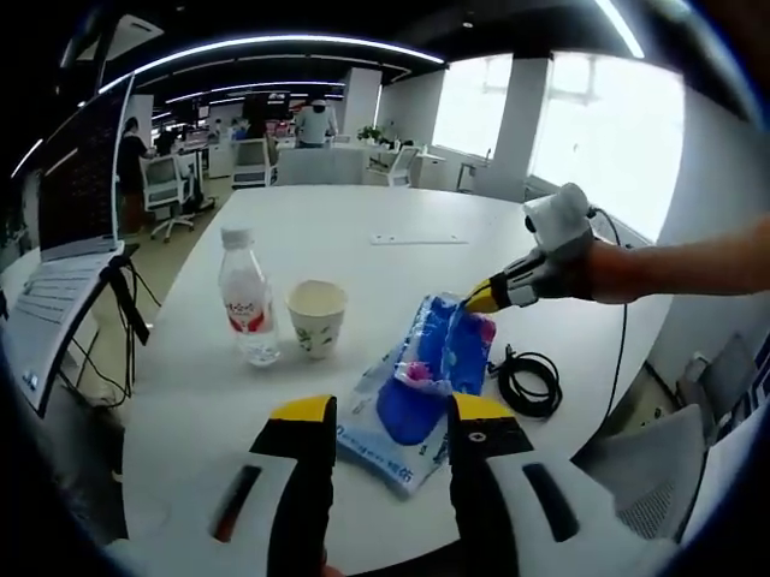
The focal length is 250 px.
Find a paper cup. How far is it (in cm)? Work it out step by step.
Location: (317, 303)
Edge pixels: (306, 351), (320, 281)
Apparent span = √((320 − 306)² + (351 − 281)²) = 71 px
Physical span ≈ 8.7 cm
Distance = focal length × physical span / apparent span = 250 × 8.7 / 71 = 30.6 cm
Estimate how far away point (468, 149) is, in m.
3.43
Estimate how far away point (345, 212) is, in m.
0.76
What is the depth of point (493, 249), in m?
0.69
